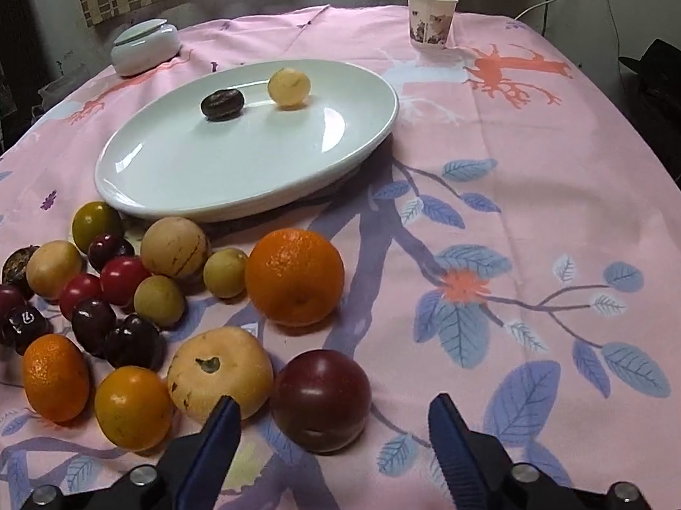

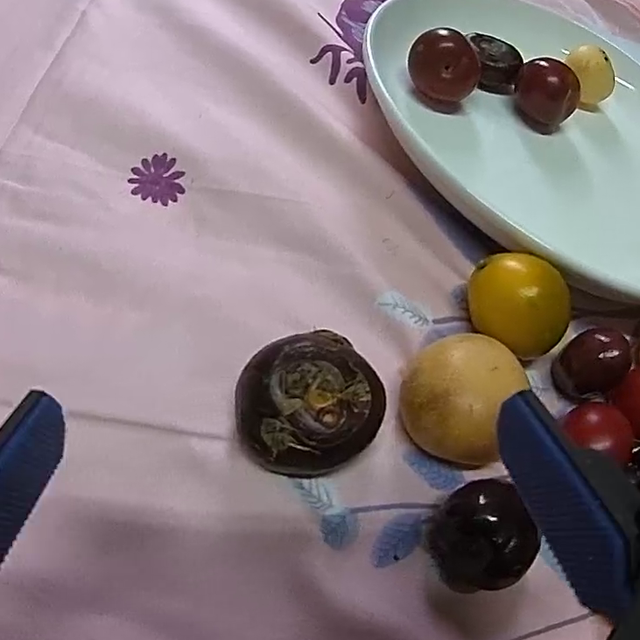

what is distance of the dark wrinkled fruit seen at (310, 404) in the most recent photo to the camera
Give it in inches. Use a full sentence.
The distance between the camera and the dark wrinkled fruit seen at (310, 404) in the most recent photo comes out to 6 in.
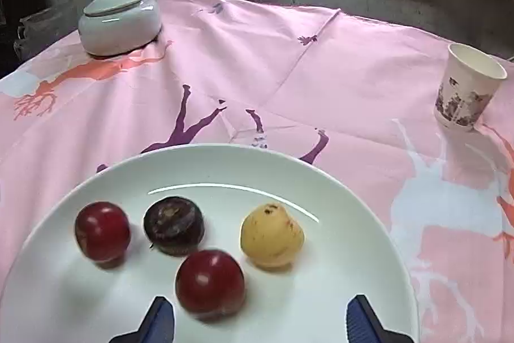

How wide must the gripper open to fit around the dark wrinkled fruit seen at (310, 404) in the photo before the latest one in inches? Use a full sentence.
The estimated width of the dark wrinkled fruit seen at (310, 404) in the photo before the latest one is 2 in.
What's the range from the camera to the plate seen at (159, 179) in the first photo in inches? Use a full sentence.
Looking through the camera, the plate seen at (159, 179) in the first photo is about 10 in away.
